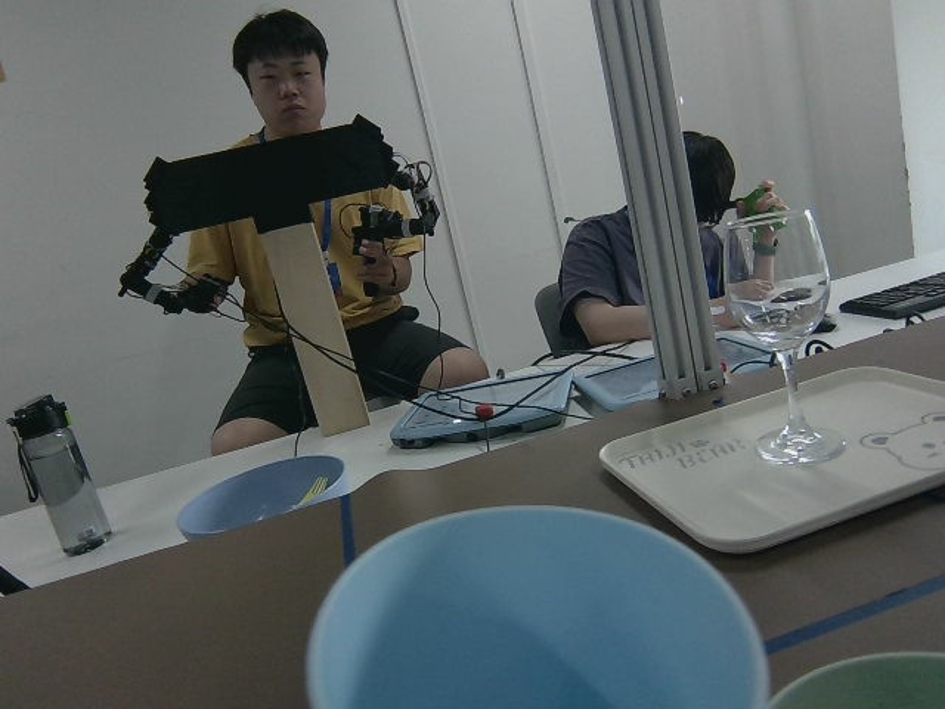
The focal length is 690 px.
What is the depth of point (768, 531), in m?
0.450
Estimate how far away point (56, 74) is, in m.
2.210
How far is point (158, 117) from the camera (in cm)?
229.4
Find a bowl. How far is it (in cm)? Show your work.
Position in the image: (284, 486)
Opposite edges: (177, 519), (343, 467)
Apparent size = sqrt((343 - 177)**2 + (519 - 467)**2) = 174 px
Physical size ~ 20.4 cm
Depth = focal length * physical size / apparent size = 690 * 20.4 / 174 = 80.9 cm
